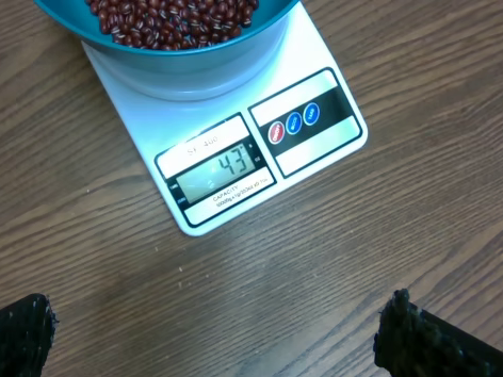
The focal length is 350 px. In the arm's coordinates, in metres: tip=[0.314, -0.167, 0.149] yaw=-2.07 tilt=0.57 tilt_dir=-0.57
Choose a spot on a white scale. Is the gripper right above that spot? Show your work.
White scale: at (238, 127)
Going straight down, the gripper lands at: (208, 264)
Offset right in the image ~ 0.018 m
Offset up in the image ~ 0.094 m
Image right, in the arm's axes = (cos(yaw), sin(yaw)) = (cos(-2.07), sin(-2.07)) = (-0.479, -0.878)
Image up, in the arm's axes = (-sin(yaw), cos(yaw)) = (0.878, -0.479)
Move = offset right * image right + offset up * image up = 0.018 * (-0.479, -0.878) + 0.094 * (0.878, -0.479) = (0.074, -0.061) m
Target = tip + move = (0.314, -0.167) + (0.074, -0.061) = (0.388, -0.228) m
Distance to move = sqrt(0.074**2 + (-0.061)**2) = 0.096 m
Lined up (within 0.02 m)? 0.096 >= 0.02, so no
